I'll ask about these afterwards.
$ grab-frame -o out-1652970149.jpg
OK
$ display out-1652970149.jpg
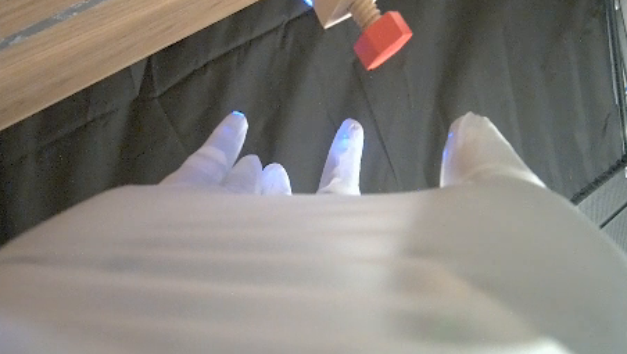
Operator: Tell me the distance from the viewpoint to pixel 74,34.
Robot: approximately 32.4 centimeters
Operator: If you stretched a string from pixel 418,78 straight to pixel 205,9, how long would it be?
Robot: approximately 47.8 centimeters
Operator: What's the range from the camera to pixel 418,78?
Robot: approximately 70.8 centimeters
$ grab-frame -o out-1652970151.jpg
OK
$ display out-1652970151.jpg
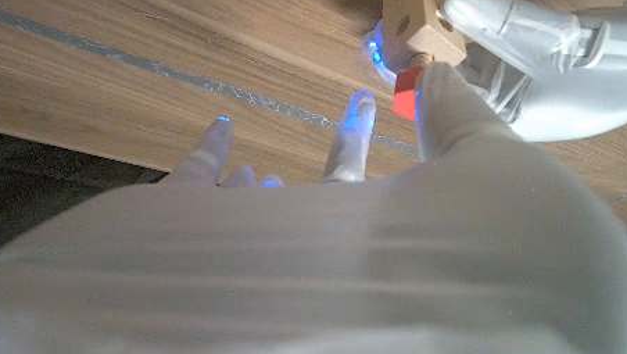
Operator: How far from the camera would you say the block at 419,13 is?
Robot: approximately 16.0 centimeters
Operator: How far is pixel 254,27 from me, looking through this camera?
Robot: approximately 29.8 centimeters
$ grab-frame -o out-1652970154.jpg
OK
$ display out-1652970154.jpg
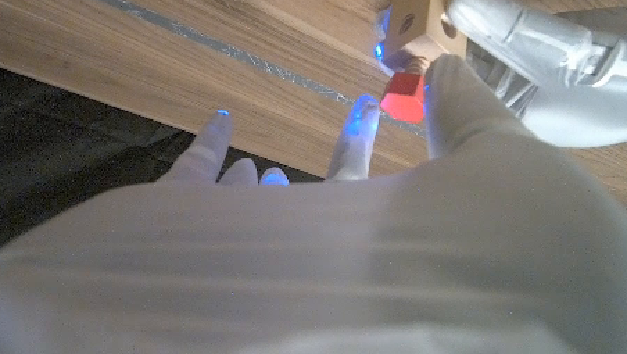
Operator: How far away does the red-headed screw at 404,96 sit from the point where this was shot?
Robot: approximately 16.9 centimeters
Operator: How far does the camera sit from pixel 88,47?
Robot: approximately 39.4 centimeters
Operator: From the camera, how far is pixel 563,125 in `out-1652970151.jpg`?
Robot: approximately 19.2 centimeters
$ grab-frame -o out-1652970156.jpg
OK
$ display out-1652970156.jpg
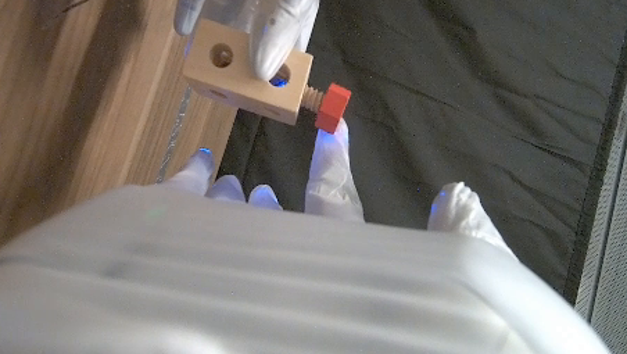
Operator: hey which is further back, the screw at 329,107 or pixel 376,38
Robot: pixel 376,38
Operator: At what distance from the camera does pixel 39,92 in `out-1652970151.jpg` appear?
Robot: approximately 38.0 centimeters
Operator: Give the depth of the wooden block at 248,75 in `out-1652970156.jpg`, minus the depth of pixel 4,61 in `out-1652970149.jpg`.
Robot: -14.6 centimeters
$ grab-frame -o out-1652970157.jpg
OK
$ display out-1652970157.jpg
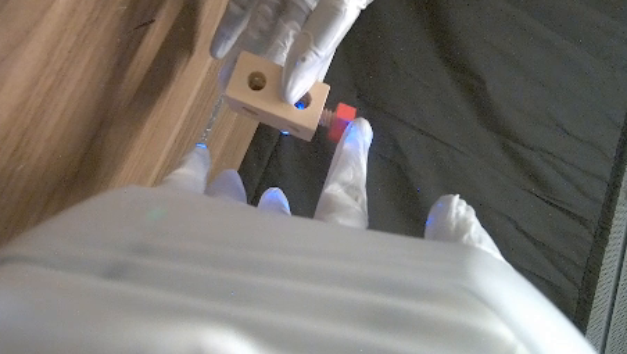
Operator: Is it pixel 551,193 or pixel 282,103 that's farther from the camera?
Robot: pixel 551,193
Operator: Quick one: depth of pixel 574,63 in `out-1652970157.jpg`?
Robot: approximately 76.5 centimeters
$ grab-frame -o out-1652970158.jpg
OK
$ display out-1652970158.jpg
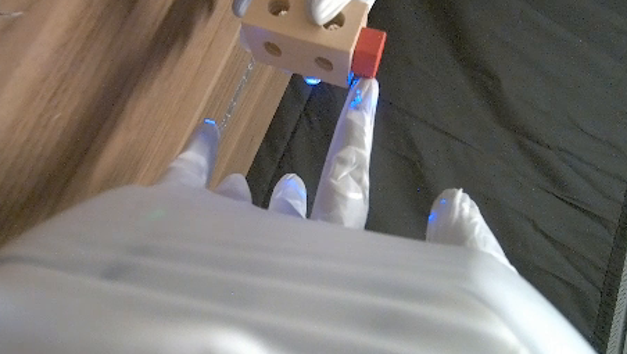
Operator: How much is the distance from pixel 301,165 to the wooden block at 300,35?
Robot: approximately 51.3 centimeters
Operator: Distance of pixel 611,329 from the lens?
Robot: approximately 67.4 centimeters
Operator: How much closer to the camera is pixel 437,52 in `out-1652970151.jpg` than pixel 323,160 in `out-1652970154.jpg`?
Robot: 43.3 centimeters
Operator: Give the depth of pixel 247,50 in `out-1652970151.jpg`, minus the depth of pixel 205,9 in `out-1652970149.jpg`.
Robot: -14.1 centimeters
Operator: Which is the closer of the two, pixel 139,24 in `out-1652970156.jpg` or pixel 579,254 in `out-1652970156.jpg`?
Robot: pixel 139,24 in `out-1652970156.jpg`
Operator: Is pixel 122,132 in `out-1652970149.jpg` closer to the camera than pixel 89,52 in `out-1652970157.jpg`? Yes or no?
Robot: no
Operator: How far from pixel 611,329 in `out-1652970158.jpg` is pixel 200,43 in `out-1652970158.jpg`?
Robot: approximately 92.0 centimeters
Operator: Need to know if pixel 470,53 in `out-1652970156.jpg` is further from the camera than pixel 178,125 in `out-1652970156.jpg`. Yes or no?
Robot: yes
